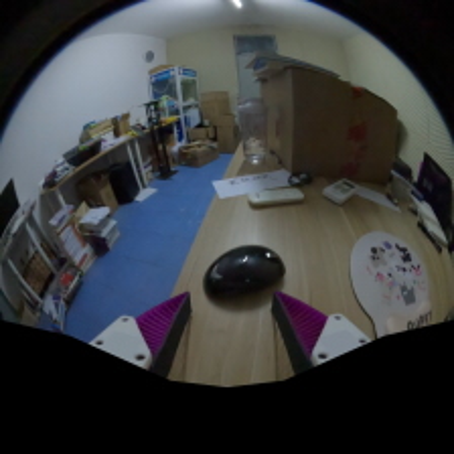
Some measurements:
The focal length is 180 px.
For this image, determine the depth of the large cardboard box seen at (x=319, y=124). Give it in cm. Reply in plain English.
Seen from the camera, the large cardboard box seen at (x=319, y=124) lies at a depth of 35.0 cm.

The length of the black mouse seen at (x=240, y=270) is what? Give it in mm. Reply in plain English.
From one end to the other, the black mouse seen at (x=240, y=270) is roughly 99 mm.

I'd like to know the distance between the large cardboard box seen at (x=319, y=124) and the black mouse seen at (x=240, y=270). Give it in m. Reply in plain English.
Between the large cardboard box seen at (x=319, y=124) and the black mouse seen at (x=240, y=270), the distance is 0.407 m.

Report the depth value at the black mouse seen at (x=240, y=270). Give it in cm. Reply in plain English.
Looking through the camera, the black mouse seen at (x=240, y=270) is about 20.2 cm away.

